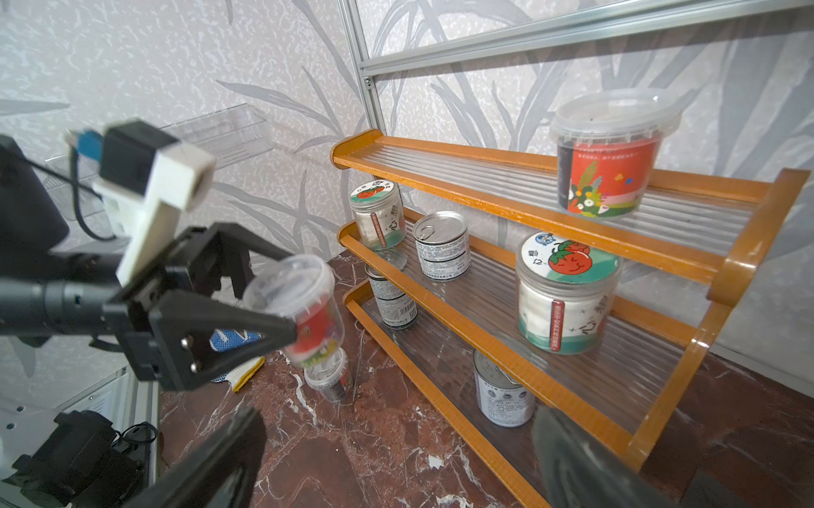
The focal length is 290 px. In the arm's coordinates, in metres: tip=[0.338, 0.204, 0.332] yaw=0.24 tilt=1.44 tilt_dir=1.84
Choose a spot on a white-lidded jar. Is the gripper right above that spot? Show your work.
White-lidded jar: at (569, 274)
Where the gripper would land: below the picture
Offset right in the picture: about 0.128 m
Offset up in the picture: about 0.142 m
Picture right, in the arm's axes = (cos(yaw), sin(yaw)) = (cos(0.24), sin(0.24)) = (0.971, 0.238)
Picture up, in the arm's axes = (-sin(yaw), cos(yaw)) = (-0.238, 0.971)
Move = offset right * picture right + offset up * picture up = 0.128 * (0.971, 0.238) + 0.142 * (-0.238, 0.971) = (0.090, 0.168) m
Target = tip + move = (0.338, 0.204) + (0.090, 0.168) = (0.428, 0.372) m
Length of the move = sqrt(0.090^2 + 0.168^2) = 0.191 m
Lined up (within 0.02 m)? 0.191 >= 0.02, so no
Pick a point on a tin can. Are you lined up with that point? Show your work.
Tin can: at (397, 305)
Where the gripper would land: below the picture
Offset right in the picture: about -0.062 m
Offset up in the picture: about 0.316 m
Picture right, in the arm's axes = (cos(yaw), sin(yaw)) = (cos(0.24), sin(0.24)) = (0.971, 0.238)
Picture up, in the arm's axes = (-sin(yaw), cos(yaw)) = (-0.238, 0.971)
Move = offset right * picture right + offset up * picture up = -0.062 * (0.971, 0.238) + 0.316 * (-0.238, 0.971) = (-0.135, 0.292) m
Target = tip + move = (0.338, 0.204) + (-0.135, 0.292) = (0.203, 0.496) m
Length of the move = sqrt((-0.135)^2 + 0.292^2) = 0.322 m
Lined up (within 0.02 m)? 0.322 >= 0.02, so no
